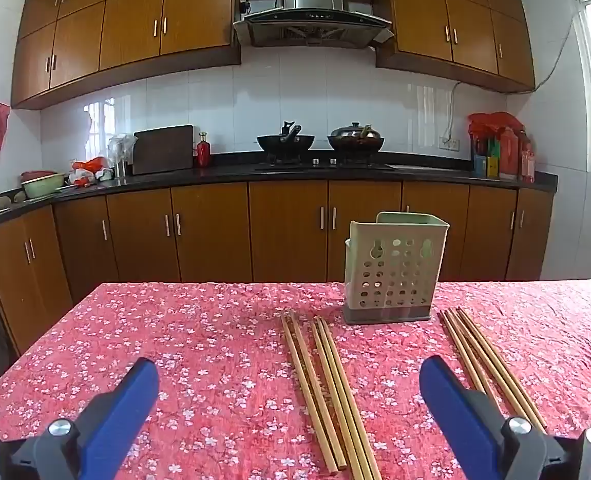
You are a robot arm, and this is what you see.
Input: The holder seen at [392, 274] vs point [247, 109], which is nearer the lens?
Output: The holder seen at [392, 274]
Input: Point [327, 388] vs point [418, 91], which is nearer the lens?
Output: Point [327, 388]
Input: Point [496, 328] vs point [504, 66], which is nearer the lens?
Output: Point [496, 328]
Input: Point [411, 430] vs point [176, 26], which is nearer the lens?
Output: Point [411, 430]
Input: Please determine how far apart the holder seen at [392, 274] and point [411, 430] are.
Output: ~21.4 centimeters
